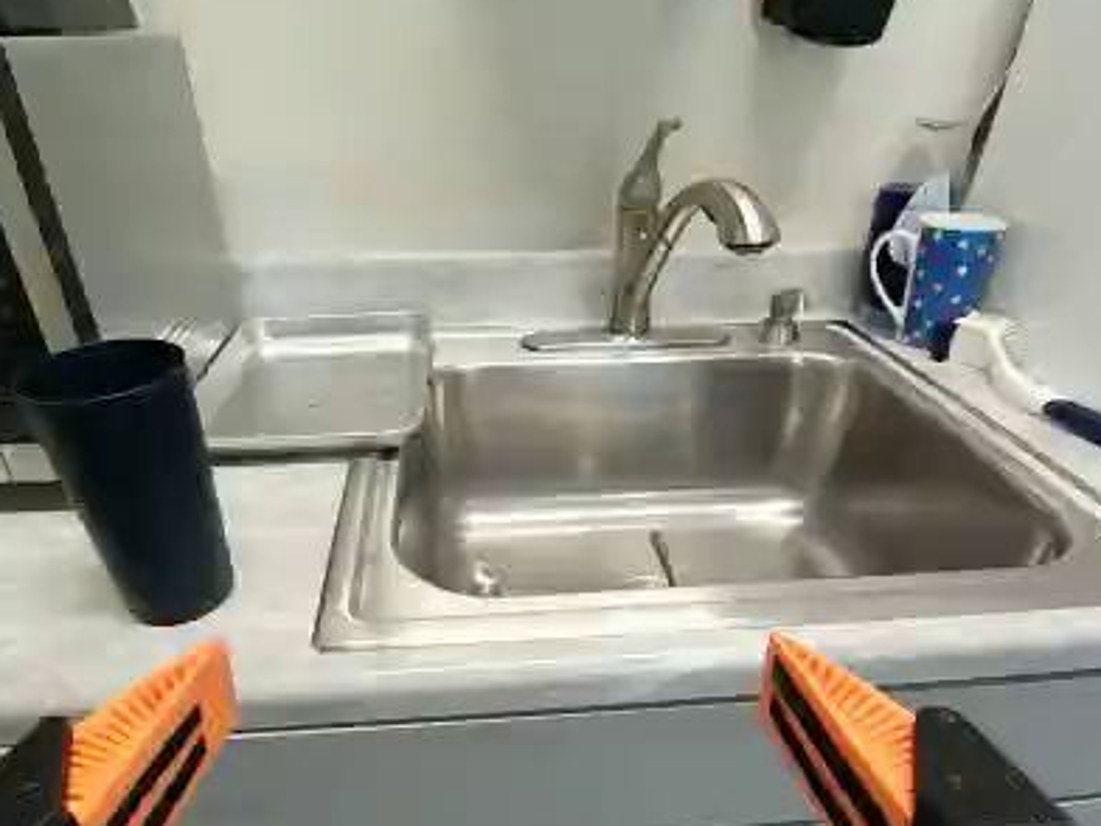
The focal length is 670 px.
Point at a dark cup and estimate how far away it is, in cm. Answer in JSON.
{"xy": [113, 411], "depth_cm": 34.8}
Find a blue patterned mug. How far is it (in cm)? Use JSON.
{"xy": [950, 251], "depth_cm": 74.0}
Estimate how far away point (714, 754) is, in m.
0.467
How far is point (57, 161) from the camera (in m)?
0.438
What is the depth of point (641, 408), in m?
0.830
